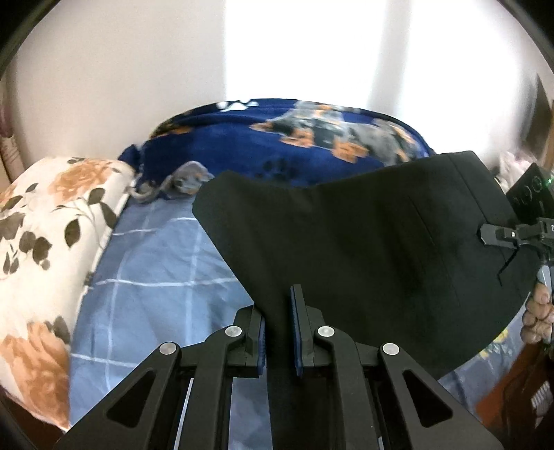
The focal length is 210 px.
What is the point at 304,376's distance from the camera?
64 millimetres

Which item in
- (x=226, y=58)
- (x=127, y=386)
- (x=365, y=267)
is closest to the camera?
(x=127, y=386)

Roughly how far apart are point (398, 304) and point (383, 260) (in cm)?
3.4

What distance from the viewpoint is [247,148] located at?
36.5 cm

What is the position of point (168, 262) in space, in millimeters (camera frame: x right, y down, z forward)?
(-170, 44, 298)

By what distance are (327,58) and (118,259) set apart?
0.62 meters

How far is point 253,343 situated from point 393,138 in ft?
1.72

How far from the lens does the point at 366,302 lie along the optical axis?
0.428 feet

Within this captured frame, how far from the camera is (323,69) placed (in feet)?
1.32

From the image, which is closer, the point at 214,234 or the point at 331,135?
the point at 214,234

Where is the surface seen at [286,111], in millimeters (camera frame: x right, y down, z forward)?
(18, -273, 420)

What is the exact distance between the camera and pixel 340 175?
39.6 centimetres

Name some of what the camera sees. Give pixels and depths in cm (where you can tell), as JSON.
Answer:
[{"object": "dark blue blanket", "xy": [277, 142], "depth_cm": 37.4}, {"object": "wall", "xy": [139, 69]}, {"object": "floral pillow", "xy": [52, 242]}, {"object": "black pants", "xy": [364, 249], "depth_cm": 14.5}, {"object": "blue checked sheet", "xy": [152, 273], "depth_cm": 27.9}]

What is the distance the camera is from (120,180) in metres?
0.37

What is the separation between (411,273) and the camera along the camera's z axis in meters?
0.14

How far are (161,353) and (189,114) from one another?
508 mm

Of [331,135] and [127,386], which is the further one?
[331,135]

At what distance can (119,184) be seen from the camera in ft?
1.21
